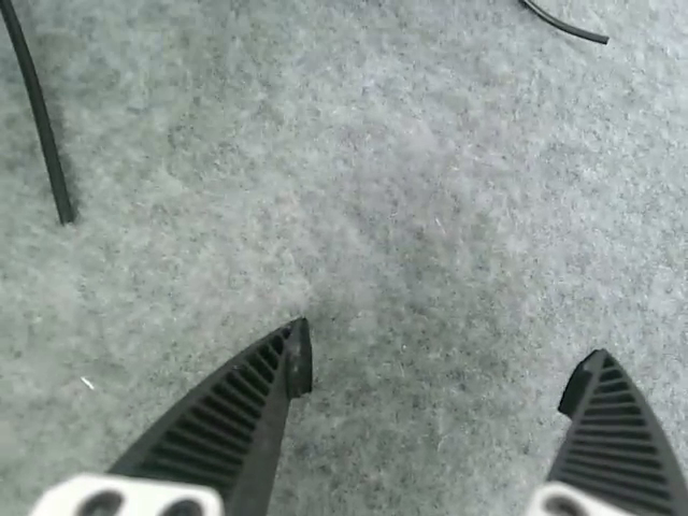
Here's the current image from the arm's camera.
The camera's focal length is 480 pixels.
The z-distance from the camera to the point at (498, 392) is 0.176 m.
The camera sees the point at (564, 273) at a depth of 0.199 m.
Looking through the camera, the point at (417, 402) is about 0.163 m away.
In this image, the depth of the point at (211, 415) is roughly 0.090 m.
